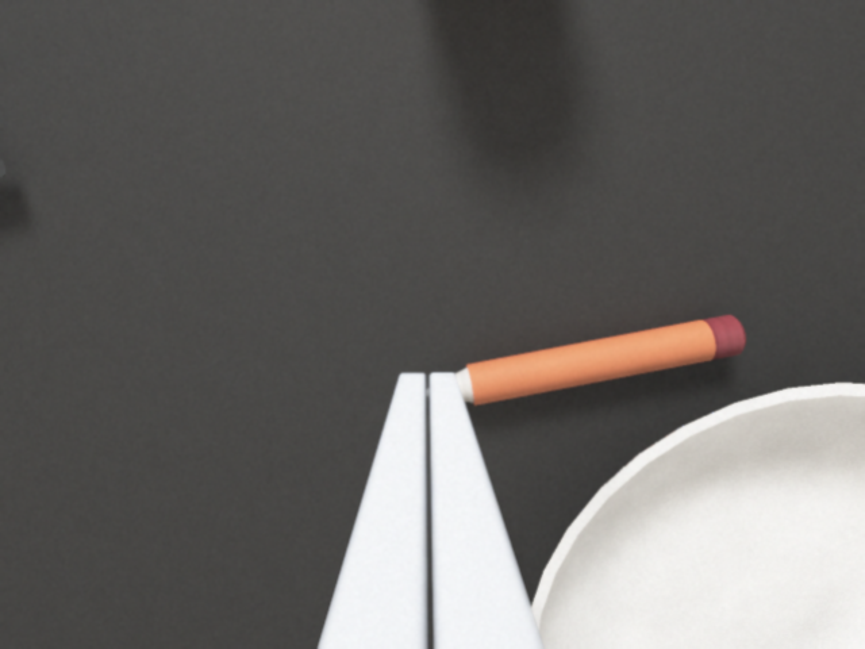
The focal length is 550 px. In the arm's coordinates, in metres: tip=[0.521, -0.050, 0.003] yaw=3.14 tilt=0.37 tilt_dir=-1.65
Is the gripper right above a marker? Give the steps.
Marker: pixel (600, 360)
Where the gripper would land: (422, 339)
Offset right in the picture ≈ 0.046 m
Offset up in the picture ≈ -0.004 m
Picture right, in the arm's axes = (cos(yaw), sin(yaw)) = (cos(3.14), sin(3.14)) = (-1.000, 0.002)
Picture up, in the arm's axes = (-sin(yaw), cos(yaw)) = (-0.002, -1.000)
Move = offset right * picture right + offset up * picture up = 0.046 * (-1.000, 0.002) + (-0.004) * (-0.002, -1.000) = (-0.046, 0.004) m
Goal = tip + move = (0.521, -0.050) + (-0.046, 0.004) = (0.475, -0.046) m
Distance to move = sqrt((-0.046)^2 + 0.004^2) = 0.046 m
Lined up (within 0.02 m)? 0.046 >= 0.02, so no
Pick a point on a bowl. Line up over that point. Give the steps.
Bowl: pixel (723, 536)
Where the gripper would land: (422, 339)
Offset right in the picture ≈ 0.090 m
Offset up in the picture ≈ -0.063 m
Picture right, in the arm's axes = (cos(yaw), sin(yaw)) = (cos(3.14), sin(3.14)) = (-1.000, 0.002)
Picture up, in the arm's axes = (-sin(yaw), cos(yaw)) = (-0.002, -1.000)
Move = offset right * picture right + offset up * picture up = 0.090 * (-1.000, 0.002) + (-0.063) * (-0.002, -1.000) = (-0.090, 0.063) m
Goal = tip + move = (0.521, -0.050) + (-0.090, 0.063) = (0.431, 0.013) m
Distance to move = sqrt((-0.090)^2 + 0.063^2) = 0.110 m
Lined up before moving (within 0.02 m)? 0.110 >= 0.02, so no
